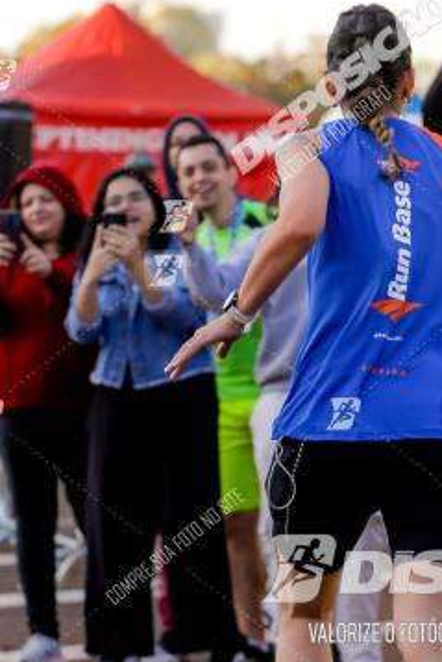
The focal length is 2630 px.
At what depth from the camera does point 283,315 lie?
32.5 ft

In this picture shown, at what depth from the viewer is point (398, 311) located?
20.4ft

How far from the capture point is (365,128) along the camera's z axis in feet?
20.6

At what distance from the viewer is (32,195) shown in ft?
33.5

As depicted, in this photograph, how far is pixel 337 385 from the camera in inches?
244

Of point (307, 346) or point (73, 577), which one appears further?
point (73, 577)

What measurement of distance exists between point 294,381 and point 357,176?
521 mm

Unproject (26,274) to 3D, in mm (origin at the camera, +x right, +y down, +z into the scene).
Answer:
(-750, -218, 10153)

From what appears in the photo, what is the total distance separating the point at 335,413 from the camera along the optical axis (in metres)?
6.20

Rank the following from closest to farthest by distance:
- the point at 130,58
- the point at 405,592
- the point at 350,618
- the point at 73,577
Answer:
the point at 405,592 < the point at 350,618 < the point at 73,577 < the point at 130,58

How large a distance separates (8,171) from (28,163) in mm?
240

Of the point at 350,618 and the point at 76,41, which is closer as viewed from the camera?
the point at 350,618

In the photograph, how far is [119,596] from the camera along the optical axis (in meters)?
9.83

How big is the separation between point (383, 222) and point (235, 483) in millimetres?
4213

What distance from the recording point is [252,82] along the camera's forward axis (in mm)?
63237

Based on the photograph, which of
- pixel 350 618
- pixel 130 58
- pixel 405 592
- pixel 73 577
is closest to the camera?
pixel 405 592

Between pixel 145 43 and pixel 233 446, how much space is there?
36.5 ft

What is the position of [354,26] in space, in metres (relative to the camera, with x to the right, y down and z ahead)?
(0.31, -0.72, 6.20)

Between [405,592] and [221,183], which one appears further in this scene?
[221,183]

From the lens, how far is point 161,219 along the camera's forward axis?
9.75m

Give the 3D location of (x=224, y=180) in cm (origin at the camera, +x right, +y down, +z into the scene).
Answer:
(1, -57, 998)

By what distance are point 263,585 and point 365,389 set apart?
4370 millimetres

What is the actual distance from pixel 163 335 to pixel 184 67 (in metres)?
11.5
